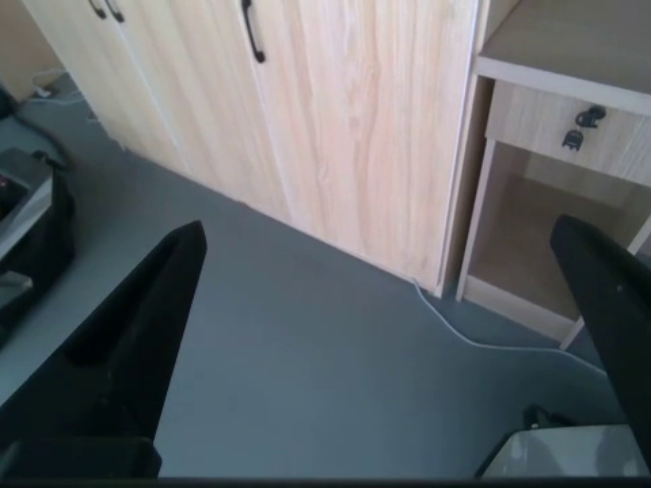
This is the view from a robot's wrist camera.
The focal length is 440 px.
Which has the larger distance to the camera, the surface at (433, 208) or the surface at (364, 259)?
The surface at (364, 259).
Order the surface at (345, 83) and the surface at (147, 72) by distance to the camera: which is closest?
The surface at (345, 83).
How much distance separates the camera from the surface at (337, 312)? No need to be exact. Spell it out.
One thousand one hundred nineteen millimetres.
